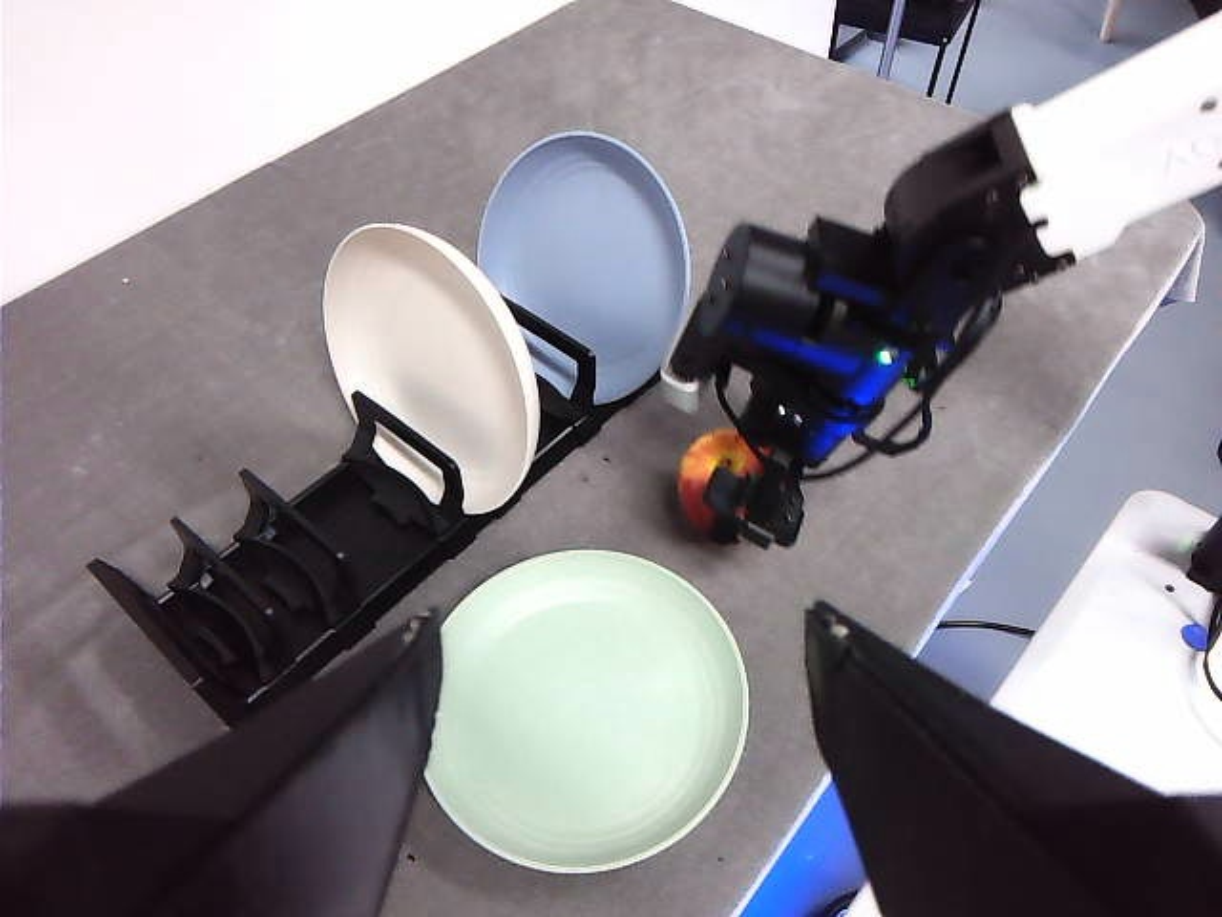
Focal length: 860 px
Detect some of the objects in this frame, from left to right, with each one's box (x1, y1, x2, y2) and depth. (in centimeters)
1. black dish rack: [88, 300, 647, 724]; 57.6 cm
2. white plate: [323, 224, 538, 514]; 59.2 cm
3. light green plate: [426, 550, 748, 873]; 53.9 cm
4. blue plate: [477, 132, 691, 403]; 66.2 cm

